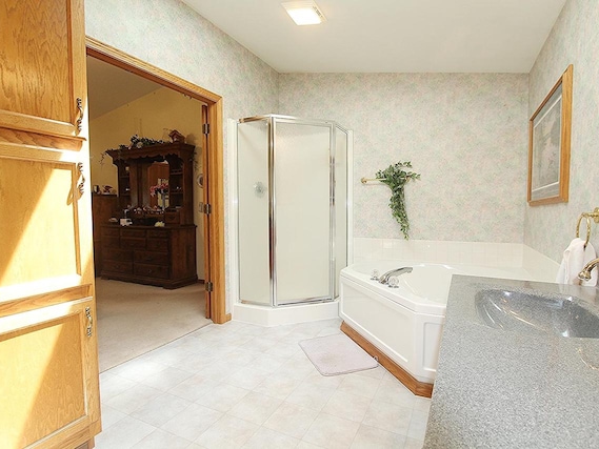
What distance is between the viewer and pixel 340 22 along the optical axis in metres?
2.69

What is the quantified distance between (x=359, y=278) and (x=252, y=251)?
1082 mm

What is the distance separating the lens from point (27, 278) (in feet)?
4.53

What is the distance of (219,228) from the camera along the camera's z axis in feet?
10.2

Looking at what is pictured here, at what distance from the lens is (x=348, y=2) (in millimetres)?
2416

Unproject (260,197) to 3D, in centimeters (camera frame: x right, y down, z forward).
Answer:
(-36, -26, 325)

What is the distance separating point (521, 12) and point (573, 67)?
2.11 feet

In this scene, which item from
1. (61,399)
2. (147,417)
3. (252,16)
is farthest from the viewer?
(252,16)

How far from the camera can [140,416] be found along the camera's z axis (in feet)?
6.08

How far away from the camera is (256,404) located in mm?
1938

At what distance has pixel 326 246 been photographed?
346 centimetres

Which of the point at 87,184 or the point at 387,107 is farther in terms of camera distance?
the point at 387,107

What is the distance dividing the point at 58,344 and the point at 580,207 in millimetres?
2646

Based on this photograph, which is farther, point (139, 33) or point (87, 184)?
point (139, 33)

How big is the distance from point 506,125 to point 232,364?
129 inches

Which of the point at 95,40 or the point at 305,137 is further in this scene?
the point at 305,137

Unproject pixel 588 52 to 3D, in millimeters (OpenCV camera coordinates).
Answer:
(1537, -916, 1780)

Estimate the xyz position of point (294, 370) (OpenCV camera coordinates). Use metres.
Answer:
(-0.03, 0.98, 2.32)

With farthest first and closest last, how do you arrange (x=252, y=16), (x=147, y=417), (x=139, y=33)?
(x=252, y=16)
(x=139, y=33)
(x=147, y=417)

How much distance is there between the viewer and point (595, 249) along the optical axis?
1.62 meters

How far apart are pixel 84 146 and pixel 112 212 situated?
436 cm

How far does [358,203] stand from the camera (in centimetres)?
376

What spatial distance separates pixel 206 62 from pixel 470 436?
3050mm
